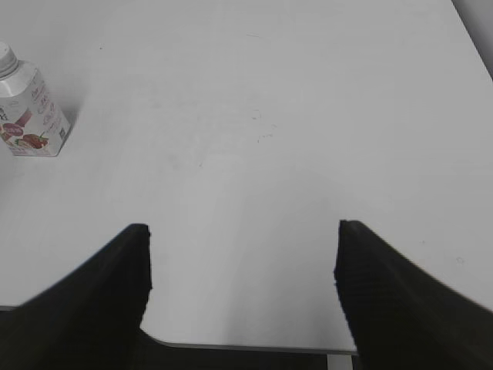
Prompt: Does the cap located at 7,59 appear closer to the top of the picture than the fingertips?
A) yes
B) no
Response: A

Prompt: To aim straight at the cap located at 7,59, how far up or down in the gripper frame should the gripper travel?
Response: up by 2.0 cm

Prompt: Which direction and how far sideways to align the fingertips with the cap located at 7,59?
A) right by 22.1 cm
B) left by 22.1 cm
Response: B

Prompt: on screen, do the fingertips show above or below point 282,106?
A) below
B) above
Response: A

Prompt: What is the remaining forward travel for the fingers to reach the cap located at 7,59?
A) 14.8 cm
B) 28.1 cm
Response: B

